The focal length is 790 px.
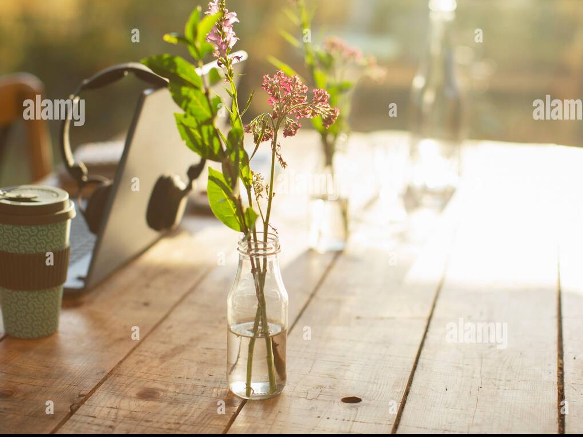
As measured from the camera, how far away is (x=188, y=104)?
31.2 inches

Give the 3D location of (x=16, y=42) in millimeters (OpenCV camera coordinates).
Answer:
(-1510, -966, 4375)

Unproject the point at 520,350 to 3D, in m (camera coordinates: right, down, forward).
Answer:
(0.28, 0.16, 0.98)

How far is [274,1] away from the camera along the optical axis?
15.5ft

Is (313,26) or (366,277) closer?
(366,277)

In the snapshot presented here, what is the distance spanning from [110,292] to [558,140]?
122 inches

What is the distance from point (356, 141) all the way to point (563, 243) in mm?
809

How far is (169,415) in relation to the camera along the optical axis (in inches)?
31.8

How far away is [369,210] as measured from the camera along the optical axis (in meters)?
1.57

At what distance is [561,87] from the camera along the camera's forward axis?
3872mm

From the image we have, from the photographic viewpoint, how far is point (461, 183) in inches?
70.5

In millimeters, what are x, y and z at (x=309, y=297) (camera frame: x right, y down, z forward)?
(26, 114, 1152)

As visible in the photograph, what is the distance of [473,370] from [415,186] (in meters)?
0.81

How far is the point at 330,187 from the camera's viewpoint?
4.49 ft

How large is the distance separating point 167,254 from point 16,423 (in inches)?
21.8

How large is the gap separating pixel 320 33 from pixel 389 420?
0.70 m

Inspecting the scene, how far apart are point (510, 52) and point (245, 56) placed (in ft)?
13.2

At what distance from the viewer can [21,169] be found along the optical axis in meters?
4.53

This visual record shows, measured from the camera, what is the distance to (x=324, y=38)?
1.37 m
